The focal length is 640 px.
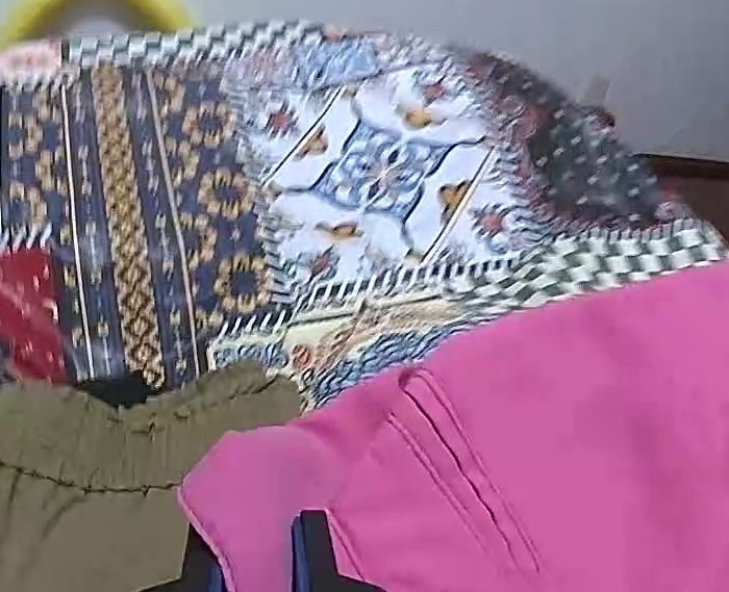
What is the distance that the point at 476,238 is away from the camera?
1.542 ft

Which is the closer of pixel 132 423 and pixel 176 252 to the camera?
pixel 132 423

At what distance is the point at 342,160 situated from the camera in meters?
0.508

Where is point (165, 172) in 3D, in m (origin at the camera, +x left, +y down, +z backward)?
(0.145, -0.095, -0.454)

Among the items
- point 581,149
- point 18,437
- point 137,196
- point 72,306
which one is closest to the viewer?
point 18,437

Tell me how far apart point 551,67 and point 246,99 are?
127.7cm

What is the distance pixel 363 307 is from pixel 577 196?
210mm

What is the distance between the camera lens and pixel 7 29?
1.019 meters

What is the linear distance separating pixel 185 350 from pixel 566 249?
27.8 centimetres

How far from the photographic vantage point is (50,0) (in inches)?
40.22

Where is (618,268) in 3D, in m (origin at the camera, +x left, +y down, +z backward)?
(-0.189, -0.024, -0.452)

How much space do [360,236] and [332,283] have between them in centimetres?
4.6

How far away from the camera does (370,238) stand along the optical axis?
0.457 metres

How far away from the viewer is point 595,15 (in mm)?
1477

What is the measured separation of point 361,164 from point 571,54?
1.293m

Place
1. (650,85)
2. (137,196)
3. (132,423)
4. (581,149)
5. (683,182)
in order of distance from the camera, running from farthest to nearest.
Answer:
1. (683,182)
2. (650,85)
3. (581,149)
4. (137,196)
5. (132,423)

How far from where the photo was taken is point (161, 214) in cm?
43.6

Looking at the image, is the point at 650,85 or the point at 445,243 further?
the point at 650,85

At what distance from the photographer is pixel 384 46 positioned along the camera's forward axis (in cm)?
56.5

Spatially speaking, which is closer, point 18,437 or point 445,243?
point 18,437

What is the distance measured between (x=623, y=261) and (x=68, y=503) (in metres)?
0.404

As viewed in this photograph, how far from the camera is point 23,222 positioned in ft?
1.288

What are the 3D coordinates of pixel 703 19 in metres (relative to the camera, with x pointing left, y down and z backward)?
(-1.030, -0.838, -1.589)
